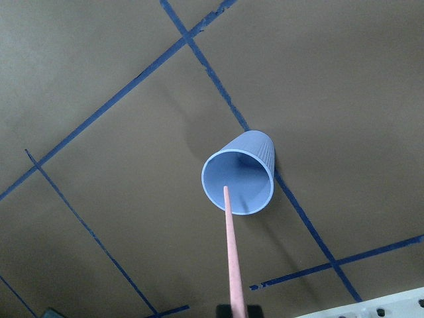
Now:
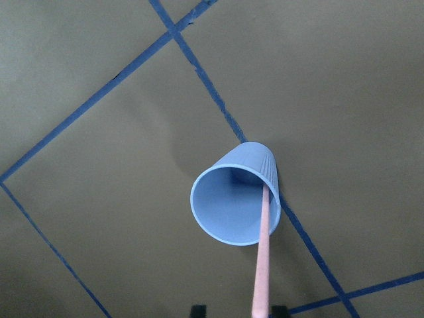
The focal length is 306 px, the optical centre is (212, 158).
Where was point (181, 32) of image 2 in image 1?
[193, 38]
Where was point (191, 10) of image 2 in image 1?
[201, 20]
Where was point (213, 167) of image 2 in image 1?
[219, 151]
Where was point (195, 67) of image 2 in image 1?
[205, 68]
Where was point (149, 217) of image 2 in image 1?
[167, 196]
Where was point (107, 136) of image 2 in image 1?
[131, 126]
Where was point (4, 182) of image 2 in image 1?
[42, 166]
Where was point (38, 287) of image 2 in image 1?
[70, 258]
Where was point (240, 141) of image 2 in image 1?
[244, 130]
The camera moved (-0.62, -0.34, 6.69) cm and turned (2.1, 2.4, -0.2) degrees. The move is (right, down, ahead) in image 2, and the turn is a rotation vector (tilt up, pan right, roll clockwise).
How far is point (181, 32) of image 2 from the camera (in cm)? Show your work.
Same point in image 1: (193, 38)
Lens distortion: small
Without the rotation = (193, 38) rotated by (-2.1, -2.4, 0.2) degrees = (181, 50)
Shift in y = 50 - 32 = 18 px
Pixels from centre = 50 - 158 = -108 px
Depth = (focal length * move down - pixels from centre * move ahead) / shift = (306 * (-0.34) - (-108) * 6.69) / 18 = (-104.04 - (-722.52)) / 18 = 618.48 / 18 = 34.4 cm
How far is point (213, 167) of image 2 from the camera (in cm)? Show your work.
Same point in image 1: (219, 151)
Lens distortion: small
Without the rotation = (219, 151) rotated by (-2.1, -2.4, 0.2) degrees = (206, 162)
Shift in x = 206 - 213 = -7 px, too small to triangulate
Estimated depth ~ 26.8 cm
